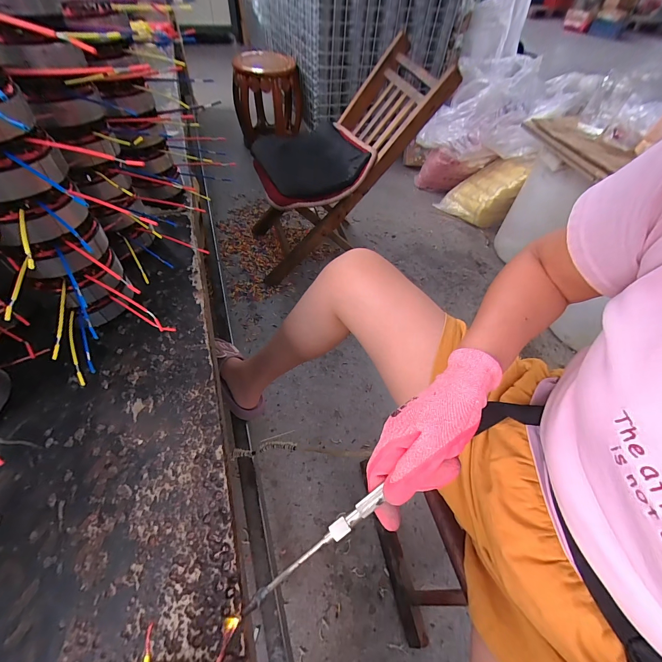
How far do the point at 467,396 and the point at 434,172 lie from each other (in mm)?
1408

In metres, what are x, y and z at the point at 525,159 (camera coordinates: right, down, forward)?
(0.733, -0.647, 1.168)

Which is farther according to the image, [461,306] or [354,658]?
[461,306]

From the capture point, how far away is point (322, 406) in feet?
2.983

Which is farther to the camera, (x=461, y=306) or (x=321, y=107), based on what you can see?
(x=321, y=107)

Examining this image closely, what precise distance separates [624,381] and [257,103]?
1913 mm

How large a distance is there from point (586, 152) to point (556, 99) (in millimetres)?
455

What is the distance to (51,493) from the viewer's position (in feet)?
0.891

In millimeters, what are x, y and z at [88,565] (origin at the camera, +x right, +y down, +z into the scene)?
(-191, 185, 244)

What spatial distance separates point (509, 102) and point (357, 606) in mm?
1726

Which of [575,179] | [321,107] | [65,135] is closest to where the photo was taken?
[65,135]

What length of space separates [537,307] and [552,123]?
1032 mm

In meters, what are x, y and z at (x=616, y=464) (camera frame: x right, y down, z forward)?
(0.169, 0.079, 0.184)

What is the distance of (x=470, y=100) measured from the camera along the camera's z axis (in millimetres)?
1153

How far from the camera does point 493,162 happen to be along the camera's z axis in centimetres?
127.7

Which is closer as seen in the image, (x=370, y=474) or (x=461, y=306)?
(x=370, y=474)

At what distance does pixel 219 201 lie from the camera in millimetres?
1372

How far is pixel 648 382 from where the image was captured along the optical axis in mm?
173

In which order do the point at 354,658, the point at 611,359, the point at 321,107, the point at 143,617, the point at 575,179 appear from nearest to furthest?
1. the point at 611,359
2. the point at 143,617
3. the point at 354,658
4. the point at 575,179
5. the point at 321,107

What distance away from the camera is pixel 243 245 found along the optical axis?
127.2cm

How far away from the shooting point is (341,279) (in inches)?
18.84

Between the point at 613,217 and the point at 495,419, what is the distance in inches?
8.77

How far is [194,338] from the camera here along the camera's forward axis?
37.3 centimetres
